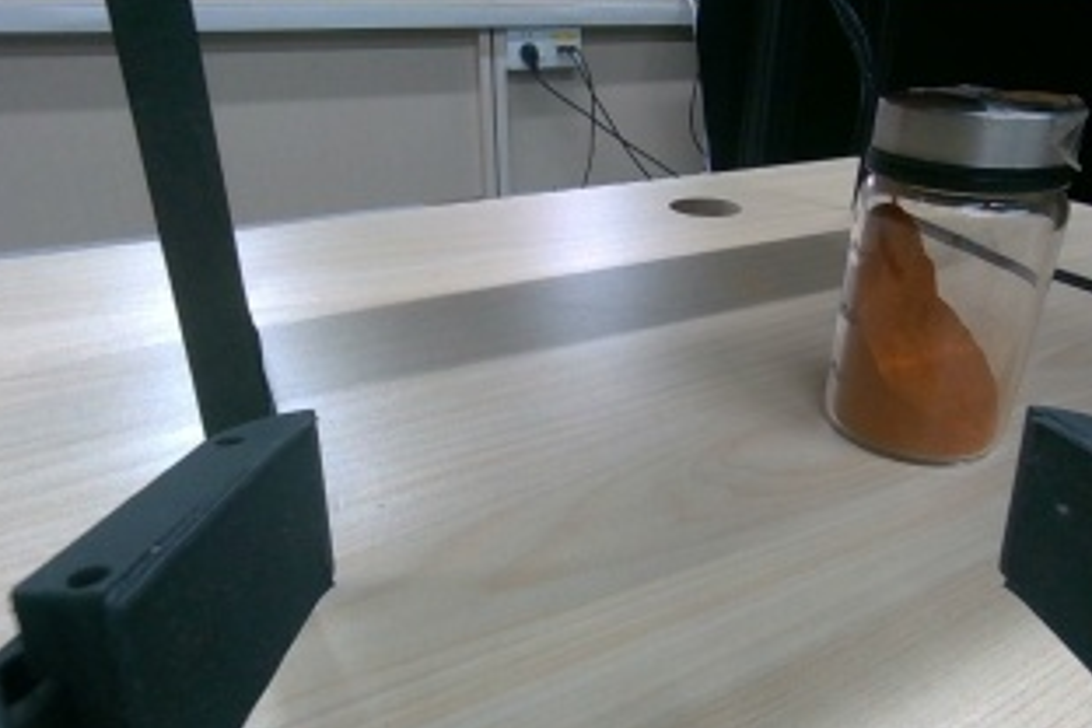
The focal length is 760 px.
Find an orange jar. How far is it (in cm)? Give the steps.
Position in the image: (950, 278)
Edge pixels: (914, 459), (982, 90)
Size in the image = sqrt((982 - 914)**2 + (459 - 90)**2) = 375 px
True size ~ 10.9 cm
Distance from the camera = focal length * true size / size in the image = 760 * 10.9 / 375 = 22.1 cm
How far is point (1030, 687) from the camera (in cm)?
16.4
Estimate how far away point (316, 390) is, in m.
0.278
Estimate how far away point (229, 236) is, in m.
0.147
